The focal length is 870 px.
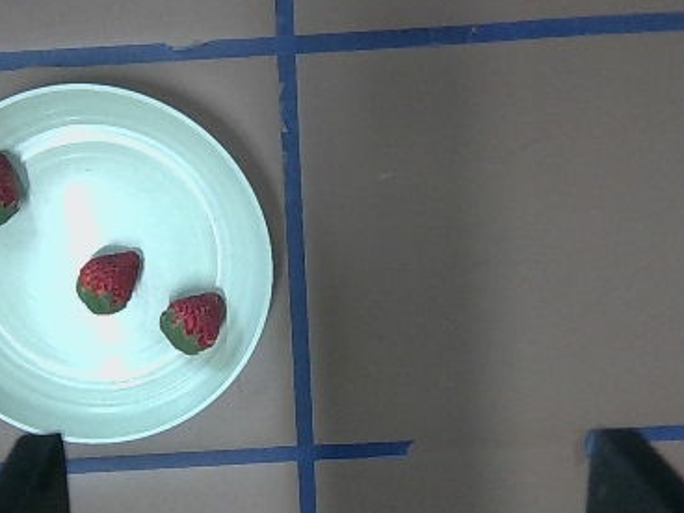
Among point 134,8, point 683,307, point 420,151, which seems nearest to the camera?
point 134,8

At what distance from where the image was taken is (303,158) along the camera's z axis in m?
0.48

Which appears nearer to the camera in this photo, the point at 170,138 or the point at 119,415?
the point at 170,138

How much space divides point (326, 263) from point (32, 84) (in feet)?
0.62

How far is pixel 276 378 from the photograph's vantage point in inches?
20.02

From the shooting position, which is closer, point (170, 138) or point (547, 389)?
point (170, 138)

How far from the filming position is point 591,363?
52.2 cm

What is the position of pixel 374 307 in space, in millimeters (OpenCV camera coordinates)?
(18, 29, 503)

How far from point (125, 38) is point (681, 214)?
322 millimetres

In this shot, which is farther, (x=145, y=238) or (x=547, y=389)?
(x=547, y=389)

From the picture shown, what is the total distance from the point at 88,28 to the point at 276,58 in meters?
0.10

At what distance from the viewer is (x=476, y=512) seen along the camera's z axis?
54.0 cm

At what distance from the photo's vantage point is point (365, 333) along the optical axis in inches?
19.92

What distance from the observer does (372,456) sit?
0.53 m

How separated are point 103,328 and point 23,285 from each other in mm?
51

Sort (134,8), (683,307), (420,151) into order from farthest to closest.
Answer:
(683,307) > (420,151) > (134,8)

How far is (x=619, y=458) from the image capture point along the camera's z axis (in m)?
0.14

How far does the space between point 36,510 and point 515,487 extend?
453 mm

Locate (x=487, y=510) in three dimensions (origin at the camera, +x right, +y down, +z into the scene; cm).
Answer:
(8.8, 15.4, 54.0)

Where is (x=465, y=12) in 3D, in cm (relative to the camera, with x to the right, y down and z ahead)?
(6.5, -13.0, 46.7)

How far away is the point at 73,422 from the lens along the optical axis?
1.593 feet

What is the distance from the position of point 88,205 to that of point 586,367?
0.30m

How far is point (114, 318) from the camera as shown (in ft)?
1.59
